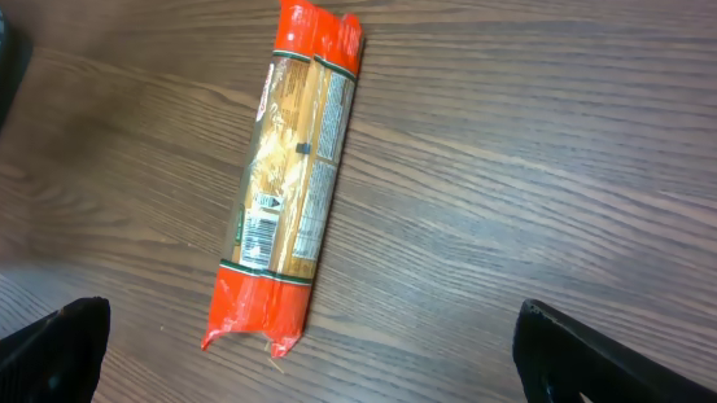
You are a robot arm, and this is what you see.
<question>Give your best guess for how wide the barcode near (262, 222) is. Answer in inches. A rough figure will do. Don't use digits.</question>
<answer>One inch</answer>
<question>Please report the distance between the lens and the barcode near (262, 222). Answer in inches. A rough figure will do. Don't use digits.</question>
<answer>Thirteen inches</answer>
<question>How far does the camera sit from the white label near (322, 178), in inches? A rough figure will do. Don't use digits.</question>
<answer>Fourteen inches</answer>
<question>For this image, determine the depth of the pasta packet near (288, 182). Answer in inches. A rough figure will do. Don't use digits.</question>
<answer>Thirteen inches</answer>
